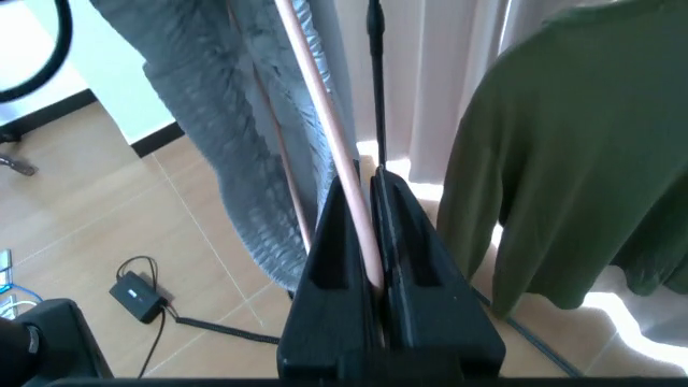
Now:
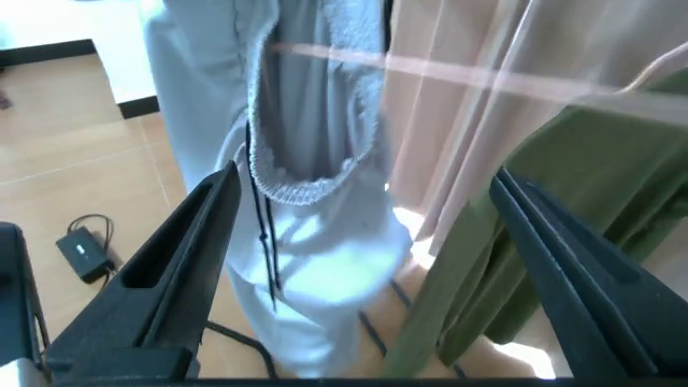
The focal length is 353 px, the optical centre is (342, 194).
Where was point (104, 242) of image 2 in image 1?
[152, 281]
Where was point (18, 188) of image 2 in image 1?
[63, 247]
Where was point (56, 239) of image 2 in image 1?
[108, 288]
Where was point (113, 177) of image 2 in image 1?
[144, 217]
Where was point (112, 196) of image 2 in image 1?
[148, 235]
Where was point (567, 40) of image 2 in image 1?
out of view
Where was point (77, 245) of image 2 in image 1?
[129, 290]
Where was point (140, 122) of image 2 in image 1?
[155, 157]
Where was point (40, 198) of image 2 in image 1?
[84, 252]
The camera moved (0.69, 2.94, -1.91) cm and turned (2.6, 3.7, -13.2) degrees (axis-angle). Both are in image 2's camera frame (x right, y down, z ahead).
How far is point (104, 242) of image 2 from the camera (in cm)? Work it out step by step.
Same point in image 1: (152, 281)
Lens distortion: small
With the camera's turn undone = (152, 281) rotated by (-2.6, -3.7, 13.2) degrees = (102, 251)
Parallax in y = 251 - 242 = 9 px, too small to triangulate
Estimated depth ~ 131.6 cm
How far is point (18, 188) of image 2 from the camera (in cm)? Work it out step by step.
Same point in image 1: (63, 247)
Lens distortion: small
With the camera's turn undone = (63, 247) rotated by (-2.6, -3.7, 13.2) degrees = (16, 195)
Parallax in y = 195 - 188 = 7 px, too small to triangulate
Estimated depth ~ 149.7 cm
